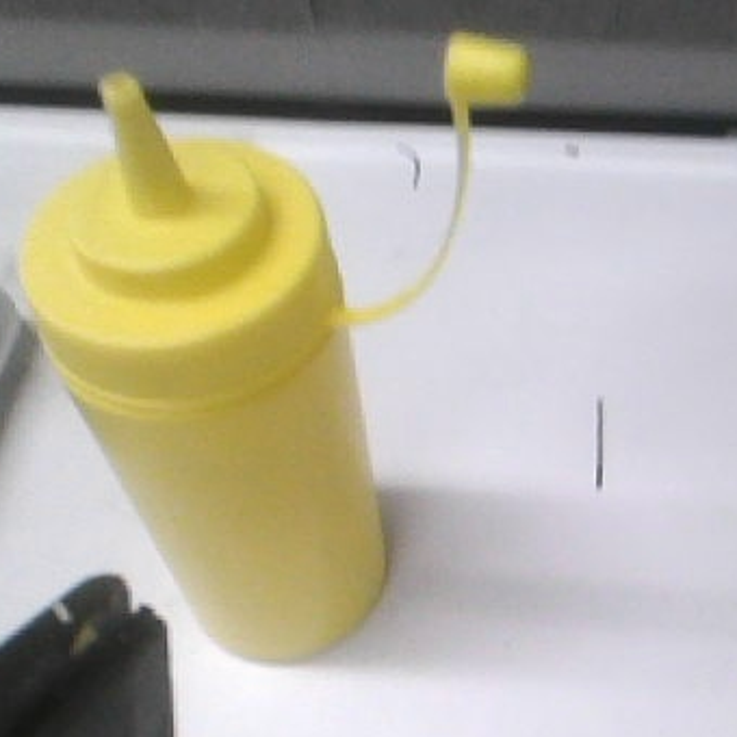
Q1. How far away from the fingertips is the tether seen at [486, 70]? (Unit: cm) Leave out the unit.
A1. 8.9

Q2. What's the distance from my viewpoint to the bottle seen at [215, 402]? (Unit: cm) Leave out the unit.
A2. 21.2

Q3. Relative to my gripper, is the bottle seen at [215, 402] on the left or the right?
A3. left

